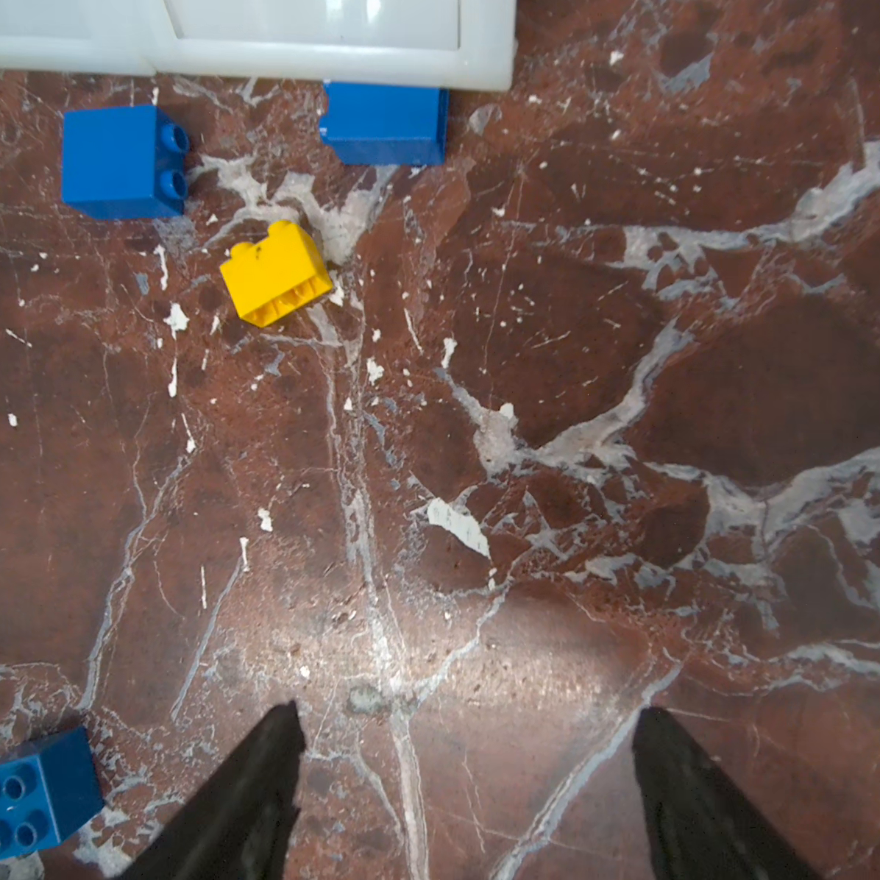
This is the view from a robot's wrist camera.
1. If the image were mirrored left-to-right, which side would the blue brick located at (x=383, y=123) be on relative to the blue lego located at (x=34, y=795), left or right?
left
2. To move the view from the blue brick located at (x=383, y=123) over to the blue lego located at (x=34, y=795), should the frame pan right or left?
left
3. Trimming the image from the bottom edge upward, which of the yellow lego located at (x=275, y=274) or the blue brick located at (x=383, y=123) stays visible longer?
the blue brick
